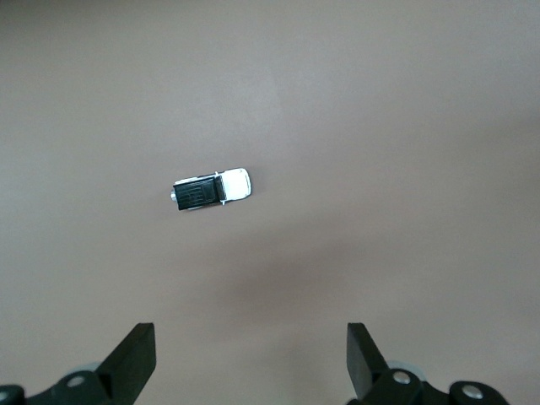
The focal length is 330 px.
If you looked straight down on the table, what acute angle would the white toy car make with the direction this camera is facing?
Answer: 80°.
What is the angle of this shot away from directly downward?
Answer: 8°.
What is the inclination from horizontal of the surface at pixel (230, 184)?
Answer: 18°.
